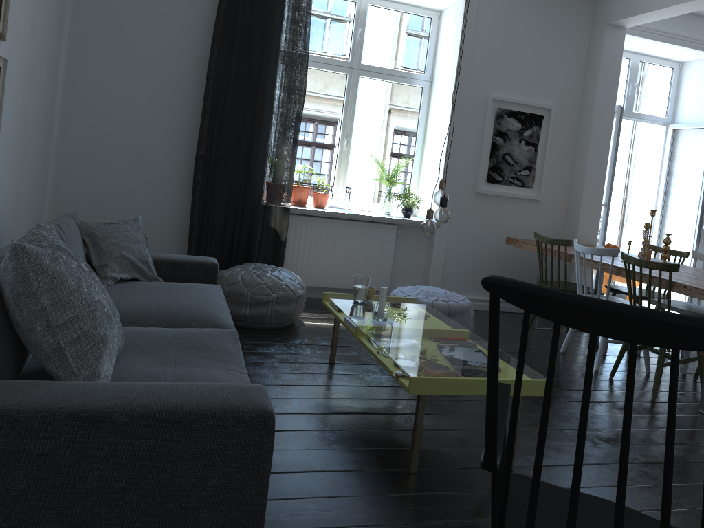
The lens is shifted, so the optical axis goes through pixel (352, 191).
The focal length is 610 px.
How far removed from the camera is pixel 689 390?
389 centimetres

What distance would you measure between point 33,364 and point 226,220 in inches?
110

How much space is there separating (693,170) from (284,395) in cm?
1534

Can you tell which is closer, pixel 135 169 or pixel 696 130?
pixel 135 169

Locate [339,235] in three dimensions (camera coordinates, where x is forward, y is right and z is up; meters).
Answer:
(5.18, -0.10, -0.37)

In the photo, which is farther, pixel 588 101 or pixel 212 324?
pixel 588 101

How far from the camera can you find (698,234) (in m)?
6.12

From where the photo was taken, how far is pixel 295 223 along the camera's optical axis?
5.07m

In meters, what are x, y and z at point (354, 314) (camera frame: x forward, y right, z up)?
(8.55, 0.03, -1.73)

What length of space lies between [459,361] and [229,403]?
6511 millimetres

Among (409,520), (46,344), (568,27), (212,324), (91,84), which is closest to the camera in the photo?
(46,344)

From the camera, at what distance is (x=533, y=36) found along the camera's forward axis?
556cm

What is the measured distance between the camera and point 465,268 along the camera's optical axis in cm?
552

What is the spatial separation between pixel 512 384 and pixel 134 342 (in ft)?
4.79

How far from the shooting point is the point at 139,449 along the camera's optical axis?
1479 mm

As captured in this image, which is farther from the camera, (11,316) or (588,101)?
(588,101)

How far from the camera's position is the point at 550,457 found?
8.62ft

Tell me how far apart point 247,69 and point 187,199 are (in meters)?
1.13

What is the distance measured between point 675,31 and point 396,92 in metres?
2.87

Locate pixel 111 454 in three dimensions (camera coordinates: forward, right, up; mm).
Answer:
(1461, -582, -635)

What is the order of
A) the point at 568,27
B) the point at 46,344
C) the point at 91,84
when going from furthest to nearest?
the point at 568,27, the point at 91,84, the point at 46,344

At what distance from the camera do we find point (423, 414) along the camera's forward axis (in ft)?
7.65

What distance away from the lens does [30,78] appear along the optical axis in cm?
346
